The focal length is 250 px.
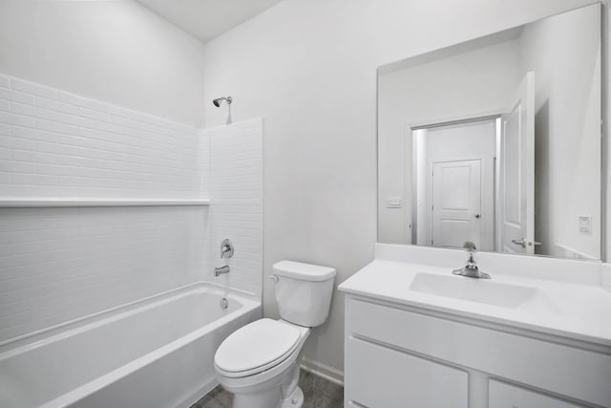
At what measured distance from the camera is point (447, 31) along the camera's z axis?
1288mm

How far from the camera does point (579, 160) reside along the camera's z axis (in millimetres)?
1029

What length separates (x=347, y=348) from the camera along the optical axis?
1029 millimetres

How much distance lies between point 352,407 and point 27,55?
245cm

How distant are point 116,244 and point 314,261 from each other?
1377 mm

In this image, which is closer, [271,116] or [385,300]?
[385,300]

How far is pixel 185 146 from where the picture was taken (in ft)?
7.22

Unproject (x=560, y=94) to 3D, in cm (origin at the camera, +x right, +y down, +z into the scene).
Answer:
(109, -47, 107)

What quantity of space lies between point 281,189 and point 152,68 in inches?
55.8

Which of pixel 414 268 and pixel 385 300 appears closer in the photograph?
pixel 385 300

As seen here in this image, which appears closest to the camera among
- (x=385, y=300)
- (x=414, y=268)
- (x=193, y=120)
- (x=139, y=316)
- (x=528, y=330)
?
(x=528, y=330)

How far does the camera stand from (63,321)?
152 centimetres

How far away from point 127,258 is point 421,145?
2.08 m

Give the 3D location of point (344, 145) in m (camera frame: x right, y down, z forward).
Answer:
(0.25, -0.37, 1.60)

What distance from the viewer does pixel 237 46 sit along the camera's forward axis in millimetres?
2121

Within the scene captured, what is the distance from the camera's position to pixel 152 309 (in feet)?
6.11

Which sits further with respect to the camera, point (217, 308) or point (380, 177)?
point (217, 308)

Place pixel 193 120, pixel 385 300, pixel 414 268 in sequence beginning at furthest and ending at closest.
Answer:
pixel 193 120 → pixel 414 268 → pixel 385 300

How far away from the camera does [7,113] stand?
52.9 inches

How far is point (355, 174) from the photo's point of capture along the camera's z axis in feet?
5.11

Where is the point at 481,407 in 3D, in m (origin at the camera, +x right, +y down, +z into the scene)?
(0.56, 0.64, 0.79)

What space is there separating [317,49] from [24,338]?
243 cm

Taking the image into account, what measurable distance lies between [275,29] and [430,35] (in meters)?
1.14
